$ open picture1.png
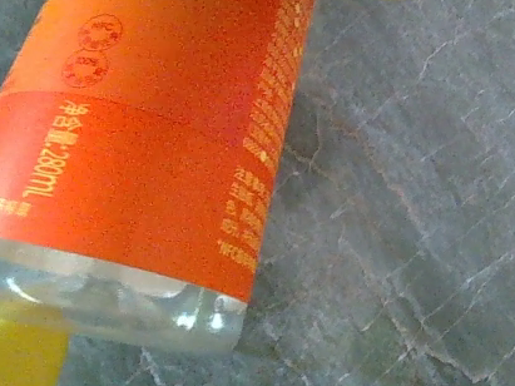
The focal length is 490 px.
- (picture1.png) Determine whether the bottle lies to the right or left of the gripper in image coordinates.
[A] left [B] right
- [A] left
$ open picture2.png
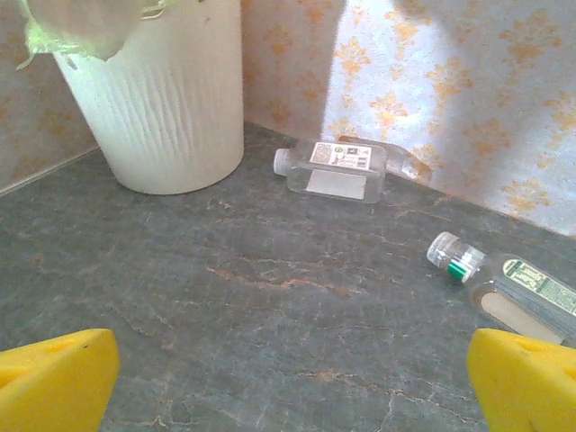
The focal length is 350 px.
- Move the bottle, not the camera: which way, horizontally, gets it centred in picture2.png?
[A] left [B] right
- [A] left
